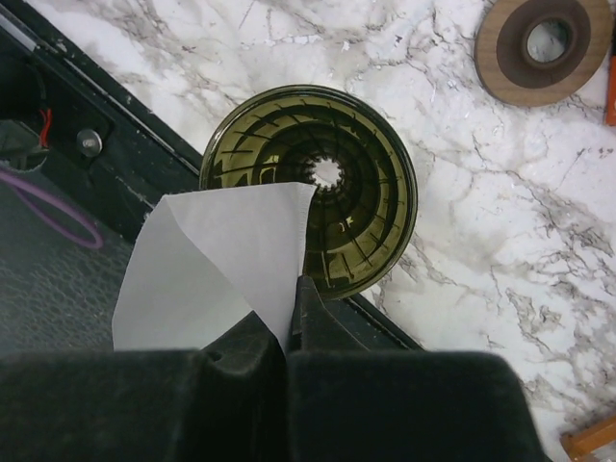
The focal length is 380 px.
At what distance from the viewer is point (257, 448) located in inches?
2.50

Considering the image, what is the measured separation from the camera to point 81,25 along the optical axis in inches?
14.84

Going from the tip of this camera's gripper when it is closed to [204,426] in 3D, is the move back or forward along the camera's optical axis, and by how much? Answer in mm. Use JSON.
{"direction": "back", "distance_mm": 111}

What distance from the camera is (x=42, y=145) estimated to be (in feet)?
1.401

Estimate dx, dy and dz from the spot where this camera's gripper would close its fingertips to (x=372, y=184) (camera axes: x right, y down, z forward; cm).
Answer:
(3.9, -4.6, 5.7)

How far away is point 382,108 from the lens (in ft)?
1.168

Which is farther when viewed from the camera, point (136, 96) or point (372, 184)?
point (136, 96)

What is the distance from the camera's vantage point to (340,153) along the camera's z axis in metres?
0.228

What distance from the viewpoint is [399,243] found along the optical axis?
17.9 centimetres

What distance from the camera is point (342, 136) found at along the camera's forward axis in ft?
0.668

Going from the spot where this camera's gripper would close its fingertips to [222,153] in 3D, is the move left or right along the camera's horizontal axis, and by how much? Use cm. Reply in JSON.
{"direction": "left", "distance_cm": 3.7}

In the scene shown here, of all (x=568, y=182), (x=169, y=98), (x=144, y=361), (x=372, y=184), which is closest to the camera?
(x=144, y=361)

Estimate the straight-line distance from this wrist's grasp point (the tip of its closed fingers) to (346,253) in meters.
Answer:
0.066

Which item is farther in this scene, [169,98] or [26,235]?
[26,235]

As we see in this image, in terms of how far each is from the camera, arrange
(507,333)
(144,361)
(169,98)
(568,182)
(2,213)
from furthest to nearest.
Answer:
(2,213) → (507,333) → (169,98) → (568,182) → (144,361)

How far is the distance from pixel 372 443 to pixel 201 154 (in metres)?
0.407

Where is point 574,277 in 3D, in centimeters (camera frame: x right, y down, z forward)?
(26.8, 4.5, 38.0)

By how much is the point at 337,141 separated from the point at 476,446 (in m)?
0.197

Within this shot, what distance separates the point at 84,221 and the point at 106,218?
0.033m

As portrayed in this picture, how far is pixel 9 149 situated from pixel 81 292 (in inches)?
7.58

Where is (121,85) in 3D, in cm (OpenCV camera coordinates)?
(-19.8, -15.6, 39.1)

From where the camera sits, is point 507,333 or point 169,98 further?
point 507,333

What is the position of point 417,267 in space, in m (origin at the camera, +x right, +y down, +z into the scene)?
(0.114, 0.036, 0.405)

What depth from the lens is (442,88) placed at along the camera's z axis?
0.341m

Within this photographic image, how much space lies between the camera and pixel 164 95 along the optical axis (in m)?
0.387

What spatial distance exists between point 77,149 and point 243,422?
0.461m

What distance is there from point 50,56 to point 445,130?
1.361 feet
